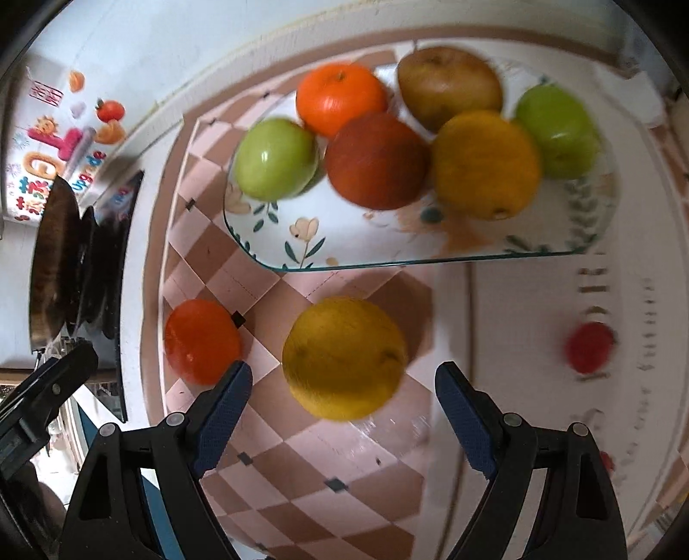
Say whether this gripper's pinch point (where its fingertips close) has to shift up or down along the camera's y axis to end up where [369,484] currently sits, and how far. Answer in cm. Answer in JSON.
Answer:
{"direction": "down", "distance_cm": 9.3}

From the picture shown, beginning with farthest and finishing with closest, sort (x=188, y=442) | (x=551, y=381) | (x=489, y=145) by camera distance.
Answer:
1. (x=551, y=381)
2. (x=489, y=145)
3. (x=188, y=442)

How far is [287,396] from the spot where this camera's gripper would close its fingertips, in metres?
0.069

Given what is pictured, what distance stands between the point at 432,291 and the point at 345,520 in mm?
180

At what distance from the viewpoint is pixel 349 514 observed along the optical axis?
0.146 metres

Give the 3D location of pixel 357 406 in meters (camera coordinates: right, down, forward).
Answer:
(0.006, 0.048, 0.106)

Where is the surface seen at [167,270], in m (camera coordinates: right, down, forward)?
(-0.187, -0.024, 0.240)

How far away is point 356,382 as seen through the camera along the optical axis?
0.102 m

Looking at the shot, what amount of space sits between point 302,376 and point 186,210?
0.236 meters

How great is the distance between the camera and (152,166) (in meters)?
0.300

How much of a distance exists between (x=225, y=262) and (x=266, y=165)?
0.101 meters

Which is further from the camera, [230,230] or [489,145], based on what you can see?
[230,230]

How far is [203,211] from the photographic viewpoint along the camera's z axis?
22.8cm

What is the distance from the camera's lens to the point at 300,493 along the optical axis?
161 mm

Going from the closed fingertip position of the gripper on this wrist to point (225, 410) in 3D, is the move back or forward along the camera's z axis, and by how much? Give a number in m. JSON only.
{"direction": "back", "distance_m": 0.046}

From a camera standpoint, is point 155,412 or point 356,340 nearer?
point 356,340

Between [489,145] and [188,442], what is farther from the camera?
[489,145]

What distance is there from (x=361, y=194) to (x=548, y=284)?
12.0cm

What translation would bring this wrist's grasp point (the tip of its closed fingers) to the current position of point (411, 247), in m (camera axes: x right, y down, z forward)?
(0.035, -0.060, 0.005)

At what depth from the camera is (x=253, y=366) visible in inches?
7.33

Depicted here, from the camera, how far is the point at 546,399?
0.375ft

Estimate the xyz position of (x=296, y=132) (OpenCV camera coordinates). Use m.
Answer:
(-0.027, -0.093, 0.133)

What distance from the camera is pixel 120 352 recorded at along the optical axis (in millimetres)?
276

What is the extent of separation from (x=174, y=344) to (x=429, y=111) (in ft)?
0.690

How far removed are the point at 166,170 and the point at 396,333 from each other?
1.176ft

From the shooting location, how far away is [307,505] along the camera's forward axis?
15.8 centimetres

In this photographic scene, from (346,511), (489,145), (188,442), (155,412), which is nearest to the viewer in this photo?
(188,442)
